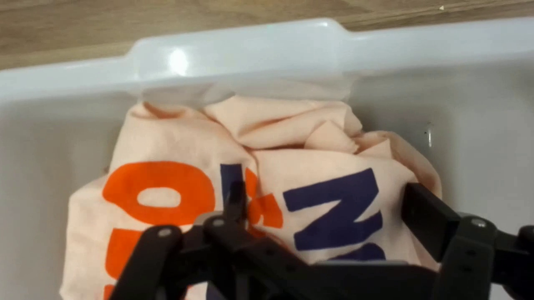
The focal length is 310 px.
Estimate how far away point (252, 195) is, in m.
0.144
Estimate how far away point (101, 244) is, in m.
0.163
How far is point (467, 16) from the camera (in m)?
0.183
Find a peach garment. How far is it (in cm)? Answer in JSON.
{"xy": [325, 172], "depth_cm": 13.8}
